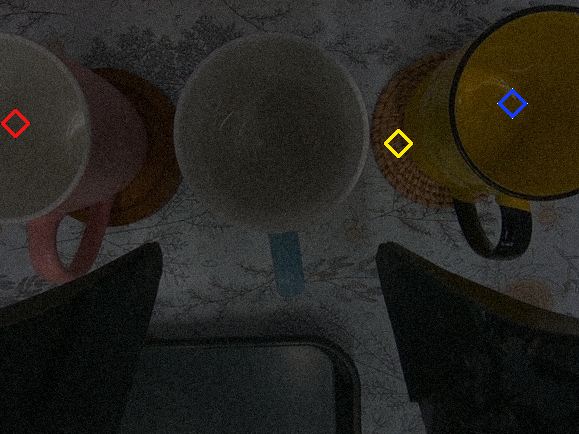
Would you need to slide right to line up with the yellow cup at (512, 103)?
yep

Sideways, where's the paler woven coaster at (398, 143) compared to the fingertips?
right 8.7 cm

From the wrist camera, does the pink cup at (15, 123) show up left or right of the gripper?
left

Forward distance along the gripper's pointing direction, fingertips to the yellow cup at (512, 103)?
12.7 cm

